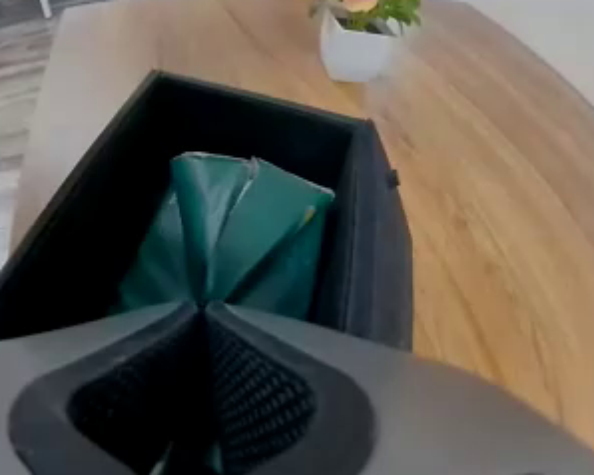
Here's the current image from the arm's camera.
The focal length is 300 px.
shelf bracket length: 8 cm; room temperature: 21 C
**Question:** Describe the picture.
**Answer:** A gripper is holding or reaching for a green packet in an open black box on a wooden table, with a small potted plant nearby.

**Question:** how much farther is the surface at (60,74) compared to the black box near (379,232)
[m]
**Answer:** 0.111

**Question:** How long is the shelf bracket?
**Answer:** The shelf bracket is 8 cm long.

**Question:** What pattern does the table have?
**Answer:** The table has a streaky wood grain pattern.

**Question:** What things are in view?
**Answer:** In view are a gripper, a black box, a green packet, a white pot with a plant, and a wooden table.

